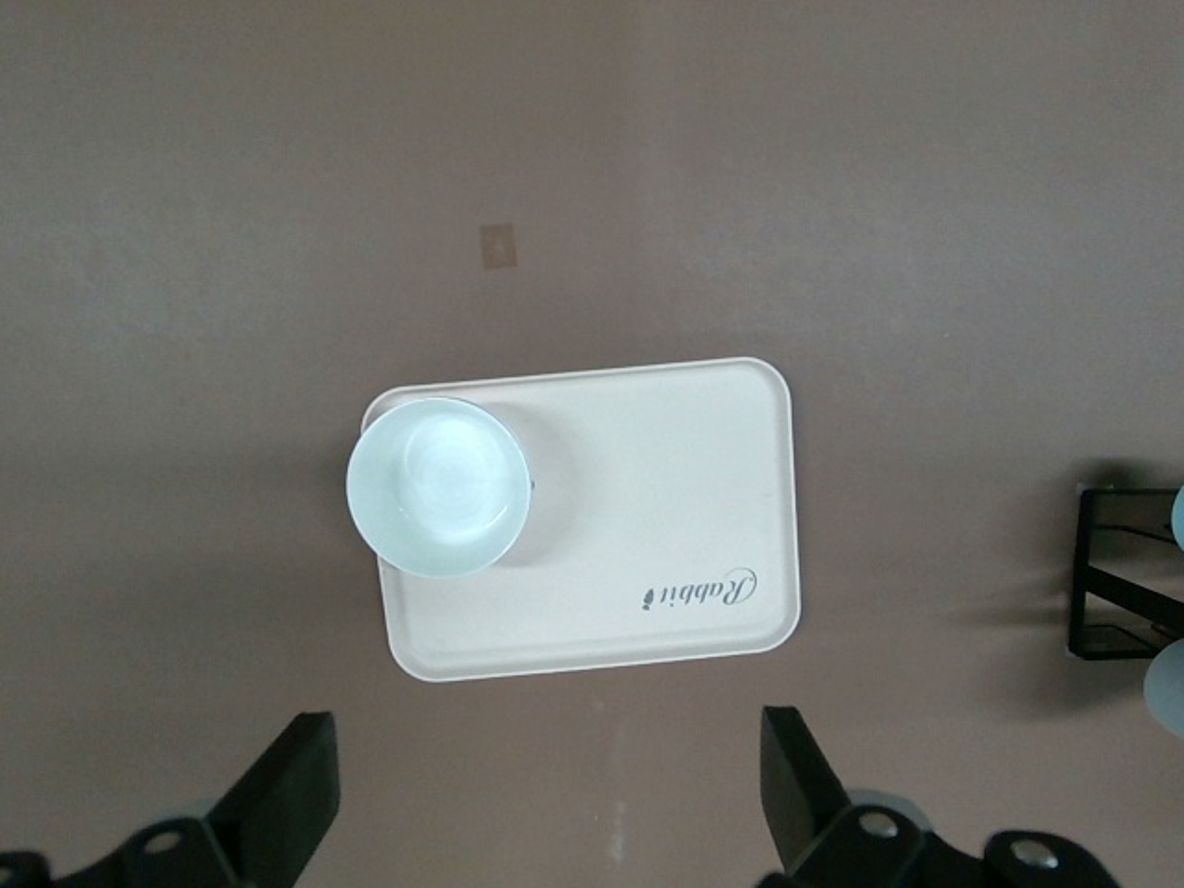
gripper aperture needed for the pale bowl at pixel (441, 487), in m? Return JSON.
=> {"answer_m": 0.119}
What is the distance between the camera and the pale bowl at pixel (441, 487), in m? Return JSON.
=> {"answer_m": 0.504}
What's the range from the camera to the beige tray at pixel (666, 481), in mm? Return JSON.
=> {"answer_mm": 524}
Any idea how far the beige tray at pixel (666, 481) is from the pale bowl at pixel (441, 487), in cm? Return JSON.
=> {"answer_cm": 16.1}
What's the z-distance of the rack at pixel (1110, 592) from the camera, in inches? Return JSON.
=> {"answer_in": 19.7}
